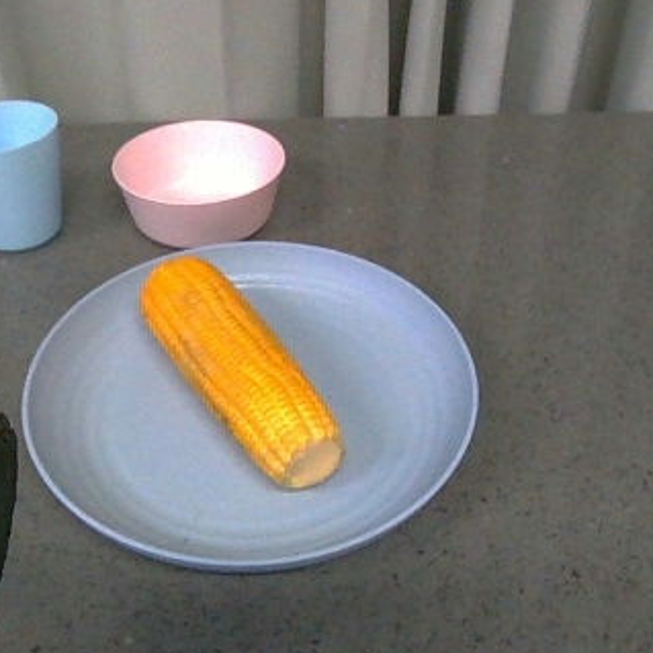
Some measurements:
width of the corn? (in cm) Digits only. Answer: 4.5
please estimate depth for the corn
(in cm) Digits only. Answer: 38.3
